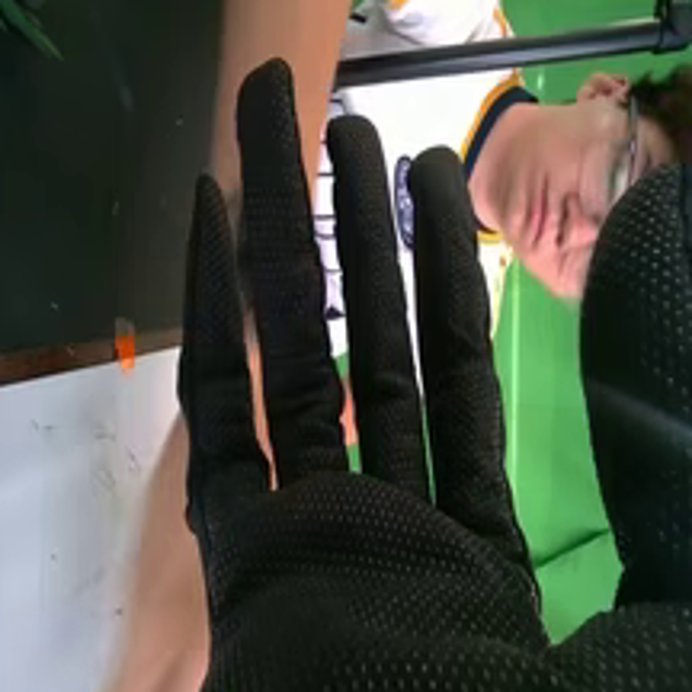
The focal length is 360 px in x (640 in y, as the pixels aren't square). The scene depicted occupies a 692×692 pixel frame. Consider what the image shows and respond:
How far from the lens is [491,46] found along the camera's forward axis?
1.250ft

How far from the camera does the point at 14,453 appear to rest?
0.492 feet

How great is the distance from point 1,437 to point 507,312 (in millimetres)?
1246

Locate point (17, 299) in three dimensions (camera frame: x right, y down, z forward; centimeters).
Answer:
(-13.7, -1.1, 15.1)

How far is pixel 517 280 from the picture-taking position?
118.7cm

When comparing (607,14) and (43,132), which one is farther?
(607,14)

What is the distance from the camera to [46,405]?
6.40 inches

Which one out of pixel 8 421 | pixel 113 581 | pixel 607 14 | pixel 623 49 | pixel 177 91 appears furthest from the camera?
pixel 607 14

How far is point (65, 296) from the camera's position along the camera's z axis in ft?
0.563

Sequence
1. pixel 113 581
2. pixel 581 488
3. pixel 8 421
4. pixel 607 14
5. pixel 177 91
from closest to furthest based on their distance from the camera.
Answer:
pixel 8 421 → pixel 113 581 → pixel 177 91 → pixel 607 14 → pixel 581 488

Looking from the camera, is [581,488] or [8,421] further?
[581,488]

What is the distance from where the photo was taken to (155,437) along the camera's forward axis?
22.7 cm

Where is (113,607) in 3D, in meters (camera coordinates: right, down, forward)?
(-0.125, 0.079, 0.196)

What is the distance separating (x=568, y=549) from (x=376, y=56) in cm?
111.4

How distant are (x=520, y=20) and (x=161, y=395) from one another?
92.2cm

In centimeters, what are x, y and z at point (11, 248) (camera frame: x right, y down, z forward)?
(-13.8, -2.3, 14.9)

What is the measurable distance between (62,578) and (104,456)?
3.6 centimetres

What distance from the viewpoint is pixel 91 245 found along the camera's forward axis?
185 mm

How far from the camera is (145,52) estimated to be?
0.728ft

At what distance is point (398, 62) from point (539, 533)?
41.90 inches

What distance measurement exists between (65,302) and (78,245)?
0.70 inches

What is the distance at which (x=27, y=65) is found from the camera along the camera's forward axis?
0.156 m

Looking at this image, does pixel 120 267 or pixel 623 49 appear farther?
pixel 623 49
